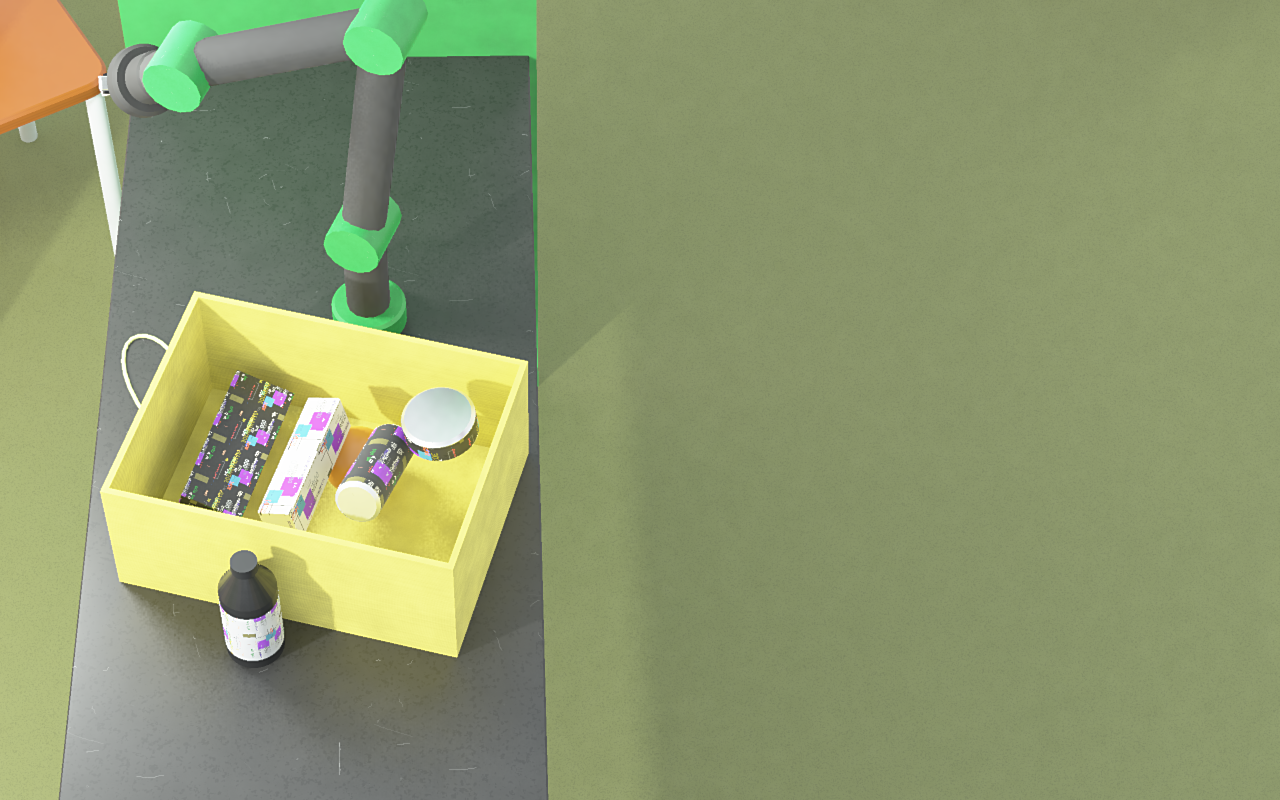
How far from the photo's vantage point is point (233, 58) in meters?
2.95

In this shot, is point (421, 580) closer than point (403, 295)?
Yes

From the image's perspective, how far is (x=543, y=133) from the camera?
452.9 centimetres

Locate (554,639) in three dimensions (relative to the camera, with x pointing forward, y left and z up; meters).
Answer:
(3.894, 0.123, -0.345)

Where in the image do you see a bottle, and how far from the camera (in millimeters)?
(251, 611), 2930 millimeters

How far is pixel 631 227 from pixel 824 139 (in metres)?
0.38

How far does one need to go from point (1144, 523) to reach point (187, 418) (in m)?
1.56

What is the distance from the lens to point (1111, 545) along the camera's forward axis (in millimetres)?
4025

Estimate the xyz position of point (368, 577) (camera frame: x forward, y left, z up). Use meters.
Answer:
(2.951, 0.296, -0.193)

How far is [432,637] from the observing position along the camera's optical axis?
9.881 feet

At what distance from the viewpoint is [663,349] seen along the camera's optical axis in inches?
166.96

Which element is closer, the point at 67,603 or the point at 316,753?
the point at 316,753

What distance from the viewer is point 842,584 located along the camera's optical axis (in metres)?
3.97

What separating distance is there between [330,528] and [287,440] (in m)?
0.14

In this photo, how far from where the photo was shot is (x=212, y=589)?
304.8cm

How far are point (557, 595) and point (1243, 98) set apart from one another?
1.56 m

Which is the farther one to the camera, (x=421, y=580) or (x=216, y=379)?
(x=216, y=379)

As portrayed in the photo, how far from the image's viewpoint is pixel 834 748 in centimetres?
379.2
